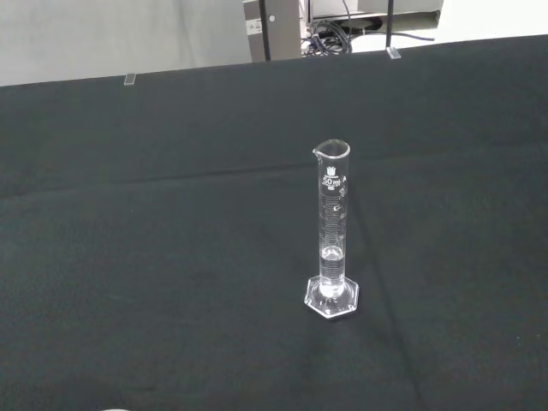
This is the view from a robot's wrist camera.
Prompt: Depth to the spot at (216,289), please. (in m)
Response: About 0.589 m from the camera.

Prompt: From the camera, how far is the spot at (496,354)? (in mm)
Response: About 507 mm from the camera.

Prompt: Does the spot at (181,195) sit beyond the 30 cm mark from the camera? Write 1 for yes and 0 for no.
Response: 1

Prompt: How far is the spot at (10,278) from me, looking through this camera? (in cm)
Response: 62.3 cm or so.

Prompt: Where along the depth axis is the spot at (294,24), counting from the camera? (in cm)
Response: 212.1 cm, roughly.

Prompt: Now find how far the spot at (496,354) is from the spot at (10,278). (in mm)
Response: Approximately 540 mm.

